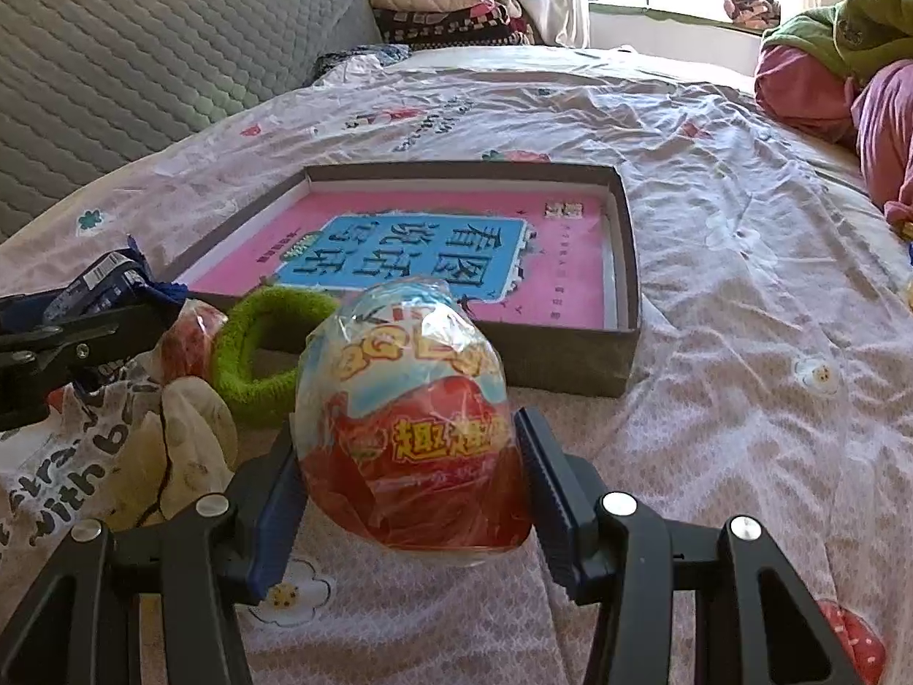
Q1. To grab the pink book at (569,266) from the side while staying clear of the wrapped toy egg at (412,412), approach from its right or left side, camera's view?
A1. right

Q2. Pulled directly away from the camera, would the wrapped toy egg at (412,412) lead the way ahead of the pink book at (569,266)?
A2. no

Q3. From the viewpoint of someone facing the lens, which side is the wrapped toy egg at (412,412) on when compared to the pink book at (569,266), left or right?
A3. right

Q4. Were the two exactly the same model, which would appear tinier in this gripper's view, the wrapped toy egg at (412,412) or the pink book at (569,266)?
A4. the pink book

